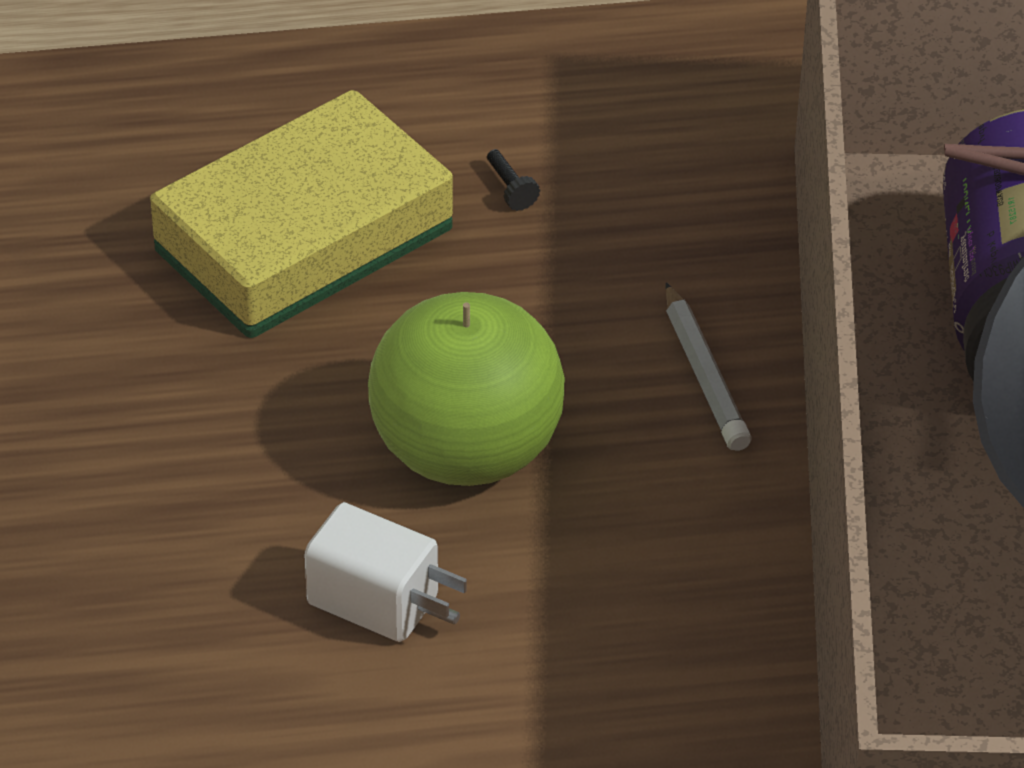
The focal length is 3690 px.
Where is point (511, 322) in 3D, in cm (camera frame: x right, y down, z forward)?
(0.0, -2.2, 132.6)

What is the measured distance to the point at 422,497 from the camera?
1.352m

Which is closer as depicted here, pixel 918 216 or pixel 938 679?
pixel 938 679

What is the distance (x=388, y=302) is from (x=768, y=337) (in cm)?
14.7

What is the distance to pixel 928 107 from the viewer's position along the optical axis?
1.459 m

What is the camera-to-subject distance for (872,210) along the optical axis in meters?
1.455

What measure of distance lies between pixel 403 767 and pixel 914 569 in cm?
20.2

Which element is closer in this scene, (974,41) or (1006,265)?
(1006,265)

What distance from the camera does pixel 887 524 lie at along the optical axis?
52.77 inches

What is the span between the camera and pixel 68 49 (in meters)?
1.521

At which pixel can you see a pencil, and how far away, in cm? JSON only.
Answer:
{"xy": [707, 372], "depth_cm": 138.5}

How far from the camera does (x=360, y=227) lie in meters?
1.409

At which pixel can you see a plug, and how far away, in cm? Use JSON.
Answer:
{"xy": [376, 573], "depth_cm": 128.4}

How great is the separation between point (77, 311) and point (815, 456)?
29.5 cm

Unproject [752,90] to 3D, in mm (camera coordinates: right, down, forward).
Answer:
(98, -120, 1508)

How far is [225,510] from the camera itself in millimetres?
1346

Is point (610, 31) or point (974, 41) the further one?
point (610, 31)

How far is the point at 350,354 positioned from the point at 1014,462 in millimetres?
284

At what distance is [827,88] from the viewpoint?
4.360 feet
